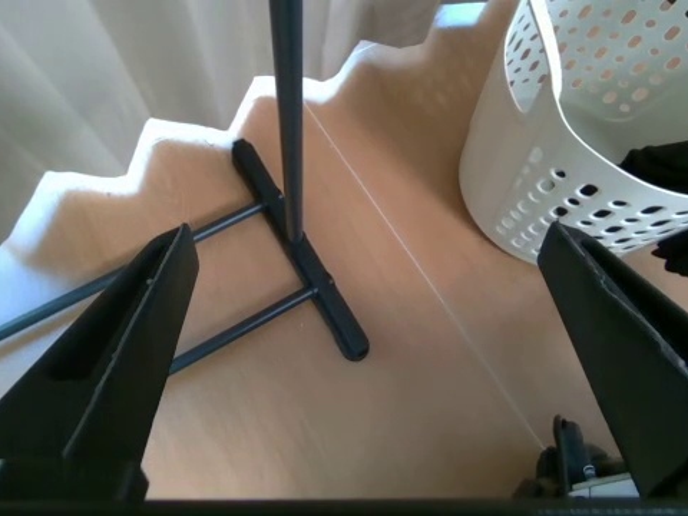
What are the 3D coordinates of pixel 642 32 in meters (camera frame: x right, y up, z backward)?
(0.451, 0.341, -0.710)

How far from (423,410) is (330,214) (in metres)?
0.341

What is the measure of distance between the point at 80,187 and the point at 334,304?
463mm

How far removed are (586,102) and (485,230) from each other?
1.034 ft

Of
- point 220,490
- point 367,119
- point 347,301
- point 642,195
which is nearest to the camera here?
point 642,195

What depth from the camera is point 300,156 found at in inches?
19.52

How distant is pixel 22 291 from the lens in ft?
2.292

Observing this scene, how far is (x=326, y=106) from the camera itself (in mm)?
857

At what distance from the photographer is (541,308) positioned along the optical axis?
75.6 cm

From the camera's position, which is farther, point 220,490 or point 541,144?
point 220,490

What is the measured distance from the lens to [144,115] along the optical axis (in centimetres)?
75.1

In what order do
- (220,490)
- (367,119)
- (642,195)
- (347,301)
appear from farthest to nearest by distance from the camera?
(367,119)
(347,301)
(220,490)
(642,195)

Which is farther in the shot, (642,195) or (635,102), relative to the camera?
(635,102)

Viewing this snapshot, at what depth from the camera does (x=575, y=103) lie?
2.765 feet

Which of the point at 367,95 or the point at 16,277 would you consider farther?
the point at 367,95

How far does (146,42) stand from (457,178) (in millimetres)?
527

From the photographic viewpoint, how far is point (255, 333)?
706 mm

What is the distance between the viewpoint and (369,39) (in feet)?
2.799

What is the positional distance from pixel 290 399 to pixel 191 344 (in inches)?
6.58

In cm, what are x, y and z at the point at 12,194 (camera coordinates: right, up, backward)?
(-48.4, 9.3, -67.4)

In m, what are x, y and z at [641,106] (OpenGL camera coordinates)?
(0.499, 0.254, -0.790)

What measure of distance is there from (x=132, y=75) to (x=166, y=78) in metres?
0.056

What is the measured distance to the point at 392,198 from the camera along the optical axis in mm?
803
